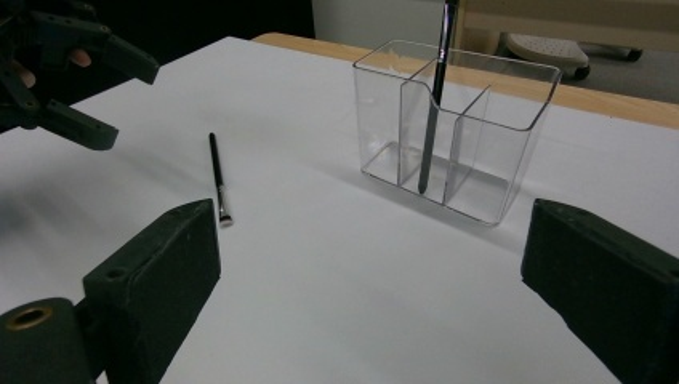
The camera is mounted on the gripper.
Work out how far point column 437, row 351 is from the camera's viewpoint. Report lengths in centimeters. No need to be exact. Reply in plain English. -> The camera sees point column 437, row 351 at a depth of 20 cm.
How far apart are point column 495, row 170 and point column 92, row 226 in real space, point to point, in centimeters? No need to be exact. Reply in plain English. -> Between point column 495, row 170 and point column 92, row 226, the distance is 33 cm.
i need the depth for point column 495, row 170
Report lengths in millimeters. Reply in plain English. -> Point column 495, row 170 lies at roughly 228 mm from the camera.
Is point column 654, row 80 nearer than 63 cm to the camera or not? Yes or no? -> no
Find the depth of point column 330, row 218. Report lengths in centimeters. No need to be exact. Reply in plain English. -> The estimated depth of point column 330, row 218 from the camera is 28 cm.
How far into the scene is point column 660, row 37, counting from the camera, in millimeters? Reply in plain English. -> Point column 660, row 37 appears at a camera distance of 1064 mm.
